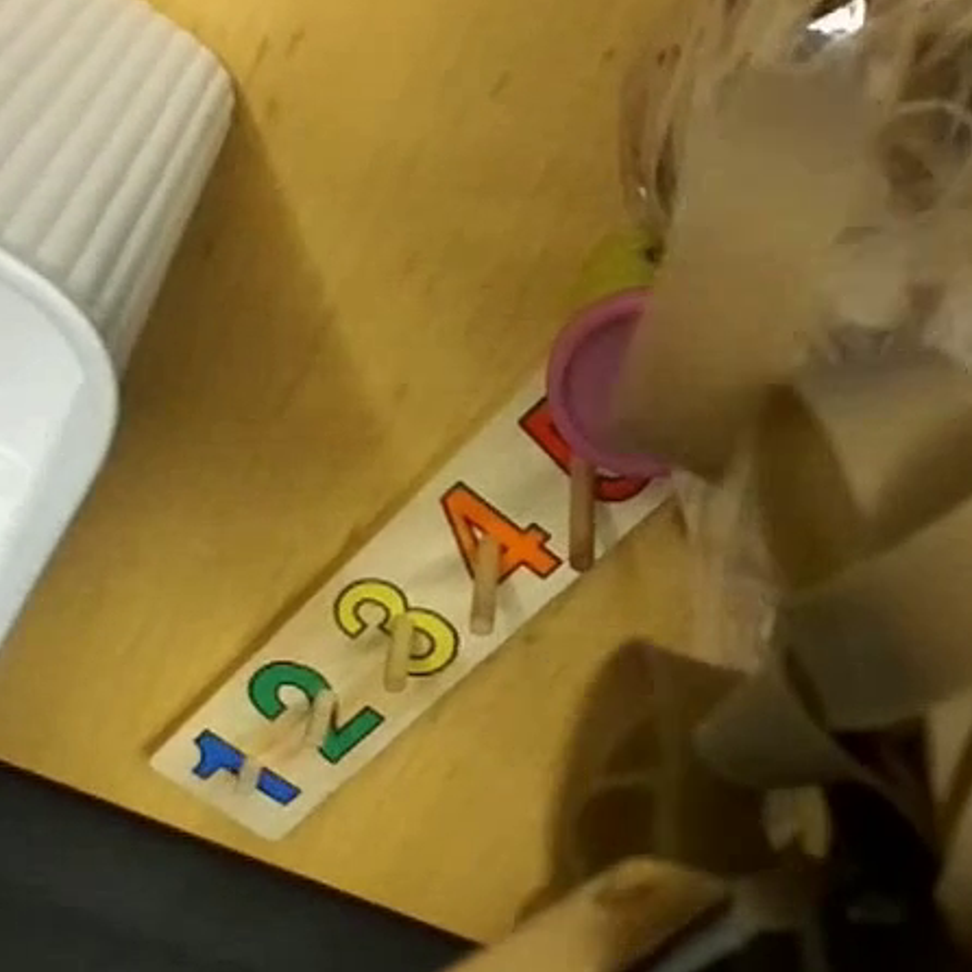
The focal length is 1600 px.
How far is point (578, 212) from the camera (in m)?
0.42
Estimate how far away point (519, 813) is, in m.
0.55
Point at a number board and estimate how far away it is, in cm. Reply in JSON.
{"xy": [299, 709], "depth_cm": 52.1}
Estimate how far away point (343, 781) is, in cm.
53.8
